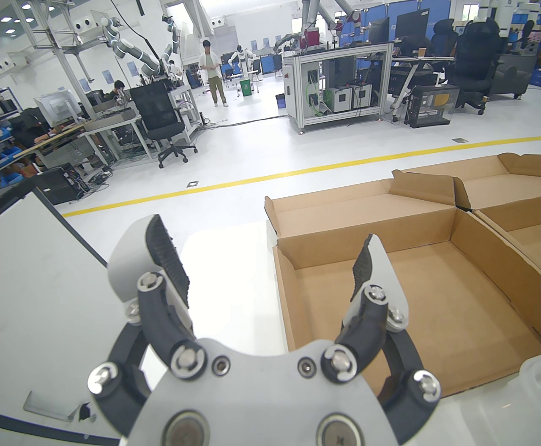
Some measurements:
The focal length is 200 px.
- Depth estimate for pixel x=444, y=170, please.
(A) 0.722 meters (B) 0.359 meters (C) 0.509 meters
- (C) 0.509 meters
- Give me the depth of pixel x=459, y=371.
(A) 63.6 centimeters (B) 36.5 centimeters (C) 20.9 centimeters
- (C) 20.9 centimeters
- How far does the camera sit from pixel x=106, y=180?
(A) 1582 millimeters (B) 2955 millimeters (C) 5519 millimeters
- (B) 2955 millimeters
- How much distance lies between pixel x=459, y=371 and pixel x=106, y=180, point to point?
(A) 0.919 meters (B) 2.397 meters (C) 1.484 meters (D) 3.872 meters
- (D) 3.872 meters
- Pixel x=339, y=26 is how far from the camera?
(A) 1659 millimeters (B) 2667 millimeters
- (B) 2667 millimeters
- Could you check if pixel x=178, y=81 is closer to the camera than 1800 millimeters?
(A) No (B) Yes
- (A) No
